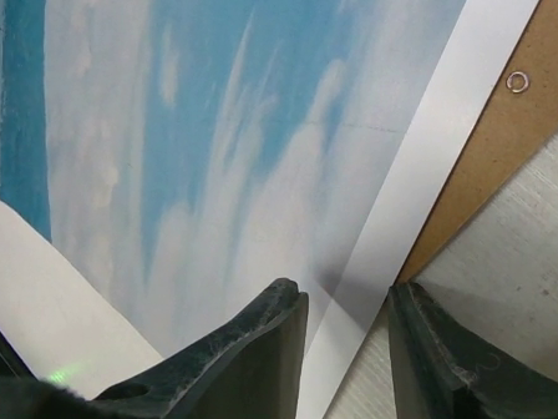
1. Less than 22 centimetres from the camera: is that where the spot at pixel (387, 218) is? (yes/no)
Yes.
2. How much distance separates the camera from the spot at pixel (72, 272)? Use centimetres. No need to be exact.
The depth is 26 centimetres.
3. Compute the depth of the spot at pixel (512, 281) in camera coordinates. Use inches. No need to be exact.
5 inches from the camera.
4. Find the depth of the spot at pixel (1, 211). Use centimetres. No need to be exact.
29 centimetres.
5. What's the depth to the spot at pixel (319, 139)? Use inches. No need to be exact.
Around 6 inches.
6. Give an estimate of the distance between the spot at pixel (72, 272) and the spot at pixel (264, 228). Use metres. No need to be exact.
~0.13 metres
